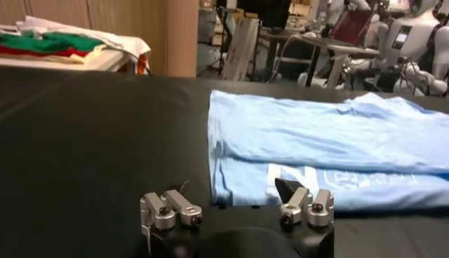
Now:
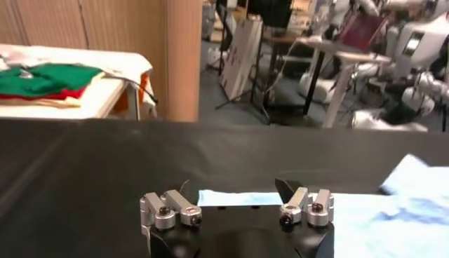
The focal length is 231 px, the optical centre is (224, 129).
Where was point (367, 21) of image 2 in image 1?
[358, 16]
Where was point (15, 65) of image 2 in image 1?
[27, 30]
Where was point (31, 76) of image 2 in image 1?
[41, 38]
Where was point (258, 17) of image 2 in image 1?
[256, 15]
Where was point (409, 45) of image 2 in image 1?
[398, 39]
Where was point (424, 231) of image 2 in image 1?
[365, 141]
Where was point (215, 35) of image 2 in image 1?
[216, 39]
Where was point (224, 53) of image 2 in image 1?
[224, 54]
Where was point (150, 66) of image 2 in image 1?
[149, 49]
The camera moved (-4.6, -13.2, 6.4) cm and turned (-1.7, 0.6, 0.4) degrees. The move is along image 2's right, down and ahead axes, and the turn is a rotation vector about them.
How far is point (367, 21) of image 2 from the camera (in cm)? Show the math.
In image 1: (358, 16)
Lens distortion: small
Without the rotation = (358, 16) rotated by (1.7, -0.6, -0.4) degrees = (356, 7)
Shift in y = 7 − 21 = -14 px
Pixels from centre = 7 − 129 = -122 px
Depth = (focal length × move down − pixels from centre × move ahead) ÷ shift = (231 × (-13.2) − (-122) × 6.4) ÷ (-14) = (-3049.2 − (-780.8)) ÷ (-14) = -2268.4 ÷ (-14) = 162.0 cm
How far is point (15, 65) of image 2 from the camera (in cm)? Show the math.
In image 1: (27, 30)
Lens distortion: small
Without the rotation = (27, 30) rotated by (1.7, -0.6, -0.4) degrees = (19, 22)
Shift in y = 22 − 65 = -43 px
Pixels from centre = 22 − 129 = -107 px
Depth = (focal length × move down − pixels from centre × move ahead) ÷ shift = (231 × (-13.2) − (-107) × 6.4) ÷ (-43) = (-3049.2 − (-684.8)) ÷ (-43) = -2364.4 ÷ (-43) = 55.0 cm
